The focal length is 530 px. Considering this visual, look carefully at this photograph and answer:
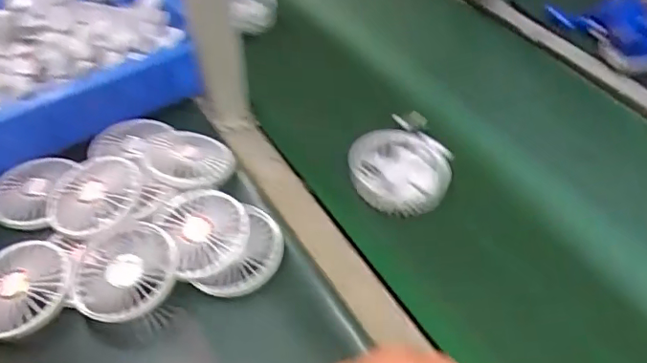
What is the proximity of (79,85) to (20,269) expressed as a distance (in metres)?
0.201

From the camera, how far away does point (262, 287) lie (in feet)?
1.544

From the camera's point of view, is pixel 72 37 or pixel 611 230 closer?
pixel 611 230

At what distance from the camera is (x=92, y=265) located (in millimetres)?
469

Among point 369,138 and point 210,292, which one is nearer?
point 210,292

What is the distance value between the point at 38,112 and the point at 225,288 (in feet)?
0.914

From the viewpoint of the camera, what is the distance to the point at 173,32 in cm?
67.9

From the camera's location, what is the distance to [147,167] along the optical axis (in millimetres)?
526

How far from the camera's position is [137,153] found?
1.855ft

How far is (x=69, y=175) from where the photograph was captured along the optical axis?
536 mm

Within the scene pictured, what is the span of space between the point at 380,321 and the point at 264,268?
0.111 meters

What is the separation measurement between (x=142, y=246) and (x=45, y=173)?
15.7 cm

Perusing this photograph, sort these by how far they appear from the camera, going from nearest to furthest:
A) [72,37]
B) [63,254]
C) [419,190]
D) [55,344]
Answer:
[55,344] < [63,254] < [419,190] < [72,37]

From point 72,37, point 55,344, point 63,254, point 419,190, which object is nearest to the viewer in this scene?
point 55,344

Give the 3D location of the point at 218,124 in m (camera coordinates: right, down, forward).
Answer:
(-0.124, -0.067, 0.628)

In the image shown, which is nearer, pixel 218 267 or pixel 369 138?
pixel 218 267

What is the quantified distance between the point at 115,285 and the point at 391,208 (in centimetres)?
26.5

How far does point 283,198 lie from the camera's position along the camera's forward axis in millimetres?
548

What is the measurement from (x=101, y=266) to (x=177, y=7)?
0.366m

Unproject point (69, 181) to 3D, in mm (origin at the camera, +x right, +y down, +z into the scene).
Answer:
(-253, 0, 528)

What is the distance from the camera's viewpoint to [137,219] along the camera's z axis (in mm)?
490

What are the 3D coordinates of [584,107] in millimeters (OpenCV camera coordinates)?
(301, -86, 613)

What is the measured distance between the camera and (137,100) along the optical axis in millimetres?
594
